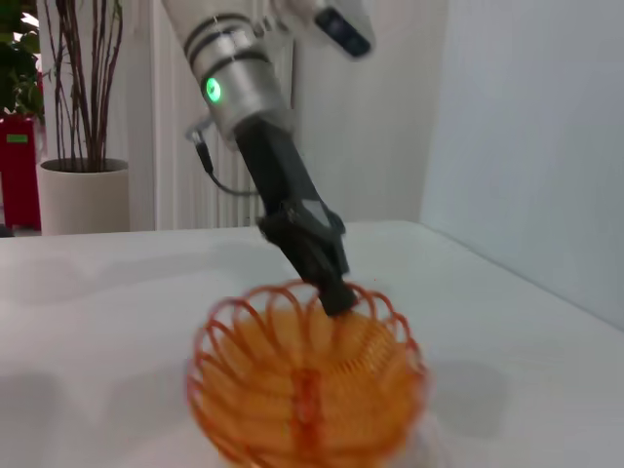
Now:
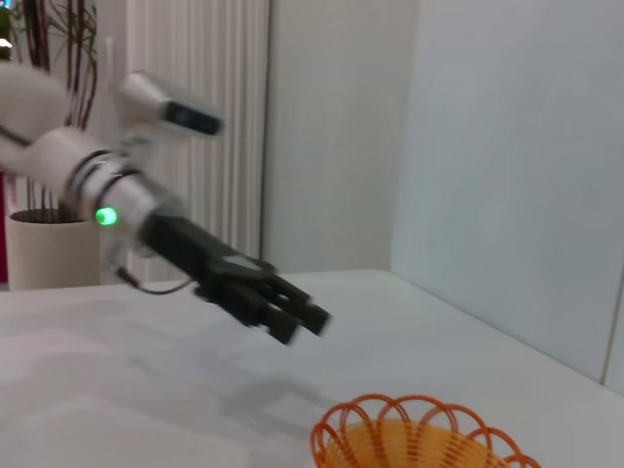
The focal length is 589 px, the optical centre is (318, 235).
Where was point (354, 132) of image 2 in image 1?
[385, 78]
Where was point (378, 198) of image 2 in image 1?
[409, 147]
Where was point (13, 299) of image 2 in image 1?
[42, 244]
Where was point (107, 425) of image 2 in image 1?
[134, 368]
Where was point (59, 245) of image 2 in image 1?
[90, 193]
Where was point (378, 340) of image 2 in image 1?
[407, 290]
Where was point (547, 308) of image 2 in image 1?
[584, 260]
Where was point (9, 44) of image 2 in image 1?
out of view
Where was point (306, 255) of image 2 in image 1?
[334, 206]
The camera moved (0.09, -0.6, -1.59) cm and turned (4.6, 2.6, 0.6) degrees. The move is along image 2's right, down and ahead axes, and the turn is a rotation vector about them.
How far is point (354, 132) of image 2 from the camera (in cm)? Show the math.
Match in image 1: (385, 78)
Lens distortion: small
Without the rotation = (385, 78) rotated by (-4.6, -2.6, -0.6) degrees = (356, 128)
Shift in y = 128 - 132 = -4 px, too small to triangulate
Estimated depth ≈ 134.4 cm
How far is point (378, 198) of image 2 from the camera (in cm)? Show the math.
Match in image 1: (409, 147)
Lens distortion: small
Without the rotation = (409, 147) rotated by (-4.6, -2.6, -0.6) degrees = (380, 194)
Shift in y = 194 - 198 = -4 px, too small to triangulate
Estimated depth ≈ 123.8 cm
